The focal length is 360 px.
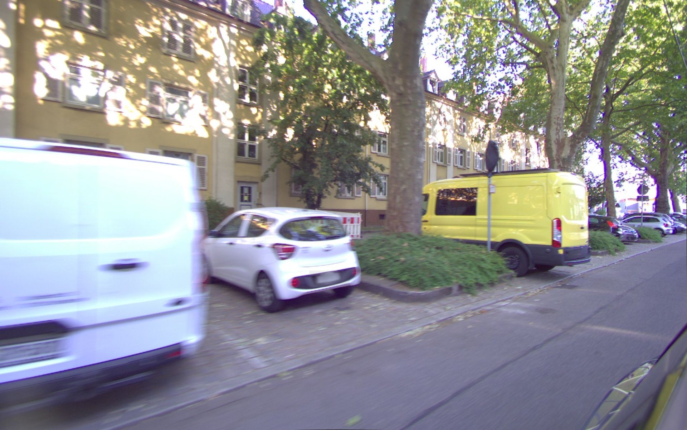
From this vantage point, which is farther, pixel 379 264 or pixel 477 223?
pixel 477 223

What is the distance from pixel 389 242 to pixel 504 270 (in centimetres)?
265

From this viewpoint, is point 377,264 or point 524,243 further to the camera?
point 524,243

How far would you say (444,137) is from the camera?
29.4 meters

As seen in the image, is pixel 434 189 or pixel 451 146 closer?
pixel 434 189

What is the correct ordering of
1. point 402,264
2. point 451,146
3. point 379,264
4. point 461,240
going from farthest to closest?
1. point 451,146
2. point 461,240
3. point 379,264
4. point 402,264

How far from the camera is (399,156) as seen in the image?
8.25 meters

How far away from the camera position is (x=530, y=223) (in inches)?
330

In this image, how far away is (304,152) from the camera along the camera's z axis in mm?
17359

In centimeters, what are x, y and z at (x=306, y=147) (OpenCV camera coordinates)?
(-161, -304, 1759)

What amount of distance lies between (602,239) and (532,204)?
24.9ft

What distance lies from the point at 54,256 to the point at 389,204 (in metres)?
6.92

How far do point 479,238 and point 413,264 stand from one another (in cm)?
374

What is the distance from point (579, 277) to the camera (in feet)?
28.2

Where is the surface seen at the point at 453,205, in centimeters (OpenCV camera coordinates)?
(326, -14, 1011)

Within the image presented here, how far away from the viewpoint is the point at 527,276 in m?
8.43

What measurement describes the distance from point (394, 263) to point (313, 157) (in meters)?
12.9

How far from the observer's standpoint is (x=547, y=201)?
8.11m

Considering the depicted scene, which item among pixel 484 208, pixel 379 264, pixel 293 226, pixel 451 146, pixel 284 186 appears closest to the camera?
pixel 293 226

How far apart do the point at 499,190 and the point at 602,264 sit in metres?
4.62

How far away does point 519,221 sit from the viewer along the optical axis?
8572 mm

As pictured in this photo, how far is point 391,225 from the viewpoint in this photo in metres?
8.42

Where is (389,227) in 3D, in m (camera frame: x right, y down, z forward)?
(1.19, 0.36, 8.44)
